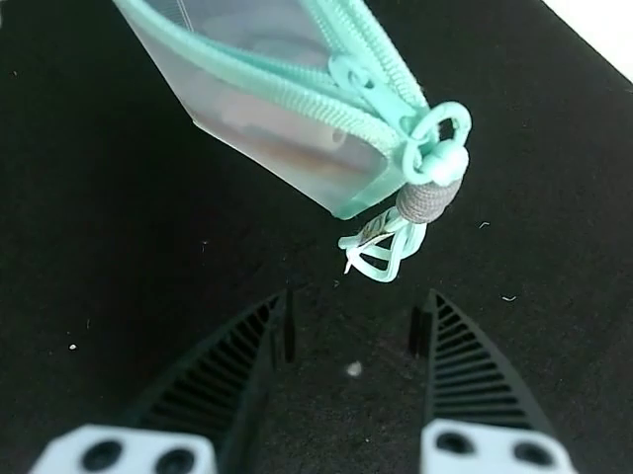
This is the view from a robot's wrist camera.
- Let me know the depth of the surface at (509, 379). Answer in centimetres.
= 9.4
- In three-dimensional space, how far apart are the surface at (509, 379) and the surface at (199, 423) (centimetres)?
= 6.4
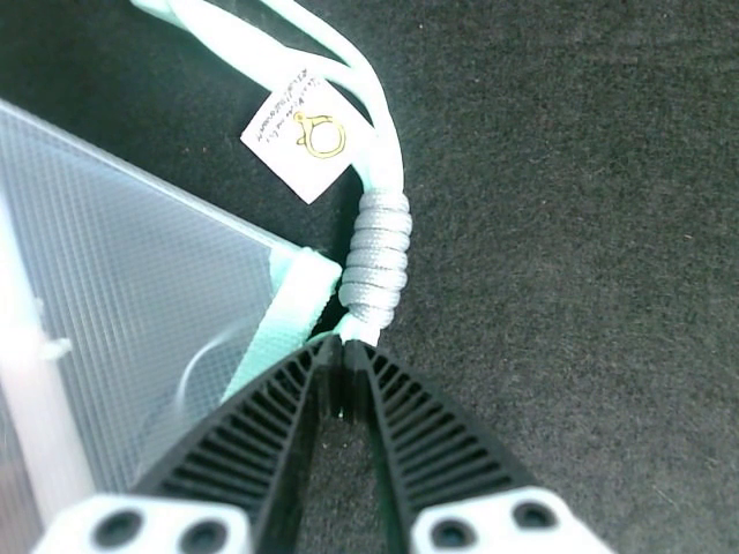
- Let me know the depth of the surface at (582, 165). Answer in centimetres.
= 16.7
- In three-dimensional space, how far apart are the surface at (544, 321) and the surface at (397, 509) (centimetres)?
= 9.3
